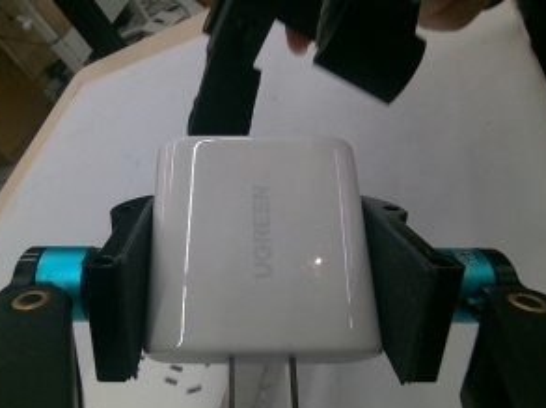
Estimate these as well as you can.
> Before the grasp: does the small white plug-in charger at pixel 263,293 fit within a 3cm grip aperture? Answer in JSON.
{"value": false}
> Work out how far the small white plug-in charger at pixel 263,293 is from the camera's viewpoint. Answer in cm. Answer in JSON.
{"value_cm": 7.6}
